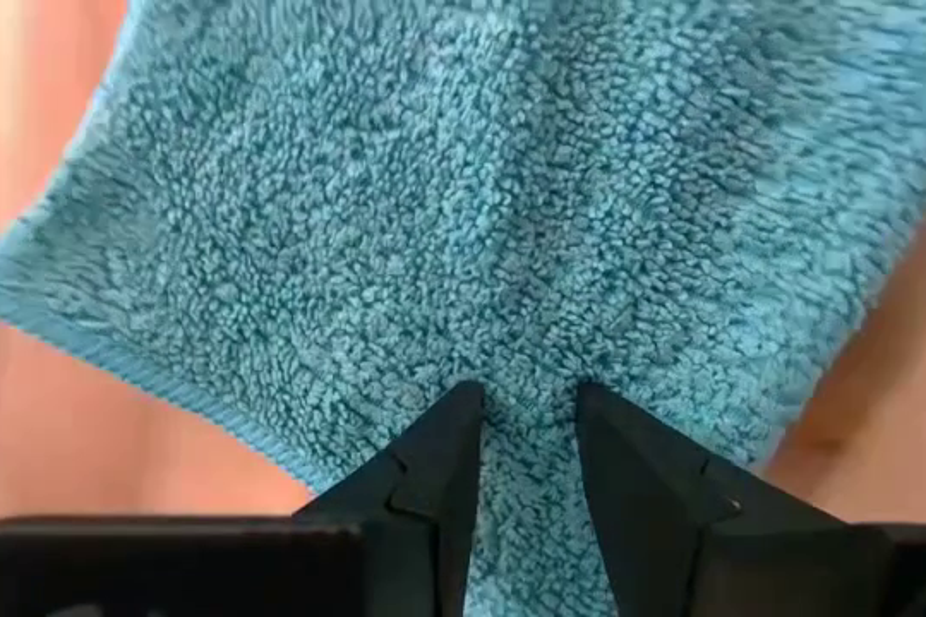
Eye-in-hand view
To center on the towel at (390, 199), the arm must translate left.
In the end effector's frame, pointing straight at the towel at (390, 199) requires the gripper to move up.
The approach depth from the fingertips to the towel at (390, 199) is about 1.7 cm.
